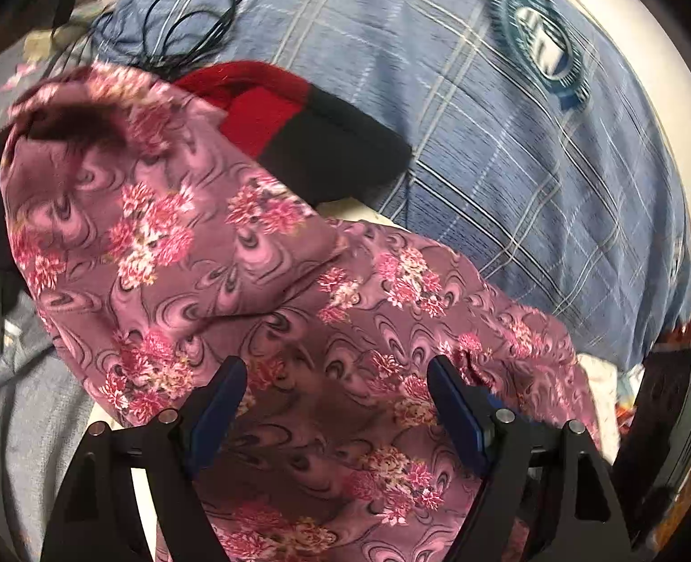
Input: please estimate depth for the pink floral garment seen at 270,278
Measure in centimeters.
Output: 15.2 cm from the camera.
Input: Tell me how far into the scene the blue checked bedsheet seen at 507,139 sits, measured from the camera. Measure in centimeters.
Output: Depth: 22.5 cm.
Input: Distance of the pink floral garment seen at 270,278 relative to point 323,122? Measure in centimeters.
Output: About 13.7 cm apart.
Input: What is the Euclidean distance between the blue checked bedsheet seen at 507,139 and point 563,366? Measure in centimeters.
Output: Straight line: 27.8 cm.
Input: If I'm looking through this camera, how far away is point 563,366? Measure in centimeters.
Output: Roughly 25.8 cm from the viewpoint.
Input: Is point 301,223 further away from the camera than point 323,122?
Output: No
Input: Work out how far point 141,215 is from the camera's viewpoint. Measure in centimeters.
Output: 12.7 cm or so.
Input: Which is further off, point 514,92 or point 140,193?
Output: Point 514,92, I'd say.
